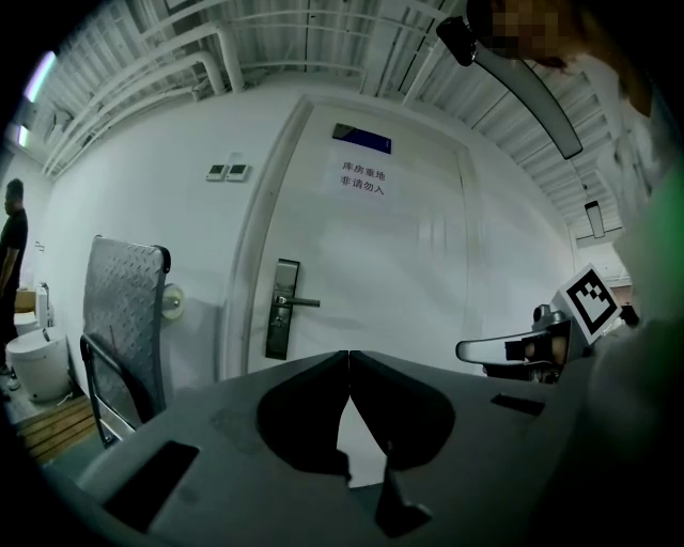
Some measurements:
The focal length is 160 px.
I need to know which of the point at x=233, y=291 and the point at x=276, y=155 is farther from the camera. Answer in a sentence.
Between the point at x=233, y=291 and the point at x=276, y=155, the more distant from the lens is the point at x=276, y=155.
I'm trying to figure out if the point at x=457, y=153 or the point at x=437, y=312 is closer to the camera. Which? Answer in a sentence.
Out of the point at x=457, y=153 and the point at x=437, y=312, closest to the camera is the point at x=437, y=312.
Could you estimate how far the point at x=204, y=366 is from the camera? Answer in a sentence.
The range from the camera to the point at x=204, y=366 is 42.7 centimetres.
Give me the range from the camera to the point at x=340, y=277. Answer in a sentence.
The estimated depth of the point at x=340, y=277 from the camera is 53.8 centimetres.
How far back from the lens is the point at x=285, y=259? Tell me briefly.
The depth at the point at x=285, y=259 is 51.0 centimetres.
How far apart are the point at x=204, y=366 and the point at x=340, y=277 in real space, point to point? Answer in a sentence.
The point at x=204, y=366 and the point at x=340, y=277 are 60.7 centimetres apart.
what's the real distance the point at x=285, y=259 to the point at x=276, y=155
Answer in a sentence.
A string stretched from the point at x=285, y=259 to the point at x=276, y=155 would measure 44.5 centimetres.
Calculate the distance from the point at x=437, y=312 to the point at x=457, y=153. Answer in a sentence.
Going straight from the point at x=437, y=312 to the point at x=457, y=153 covers 99.7 centimetres.
